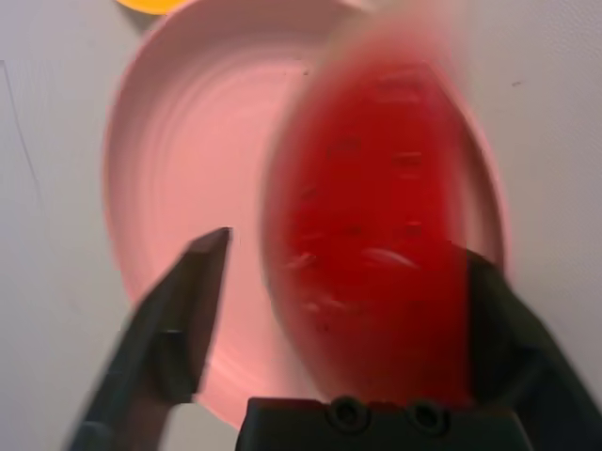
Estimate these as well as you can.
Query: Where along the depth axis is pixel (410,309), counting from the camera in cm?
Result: 10.8 centimetres
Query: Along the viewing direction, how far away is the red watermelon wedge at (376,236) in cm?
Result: 10.8 centimetres
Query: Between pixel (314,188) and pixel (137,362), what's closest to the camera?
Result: pixel (137,362)
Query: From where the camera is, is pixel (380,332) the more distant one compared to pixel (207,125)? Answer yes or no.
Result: no
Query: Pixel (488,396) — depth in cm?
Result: 9.0 centimetres
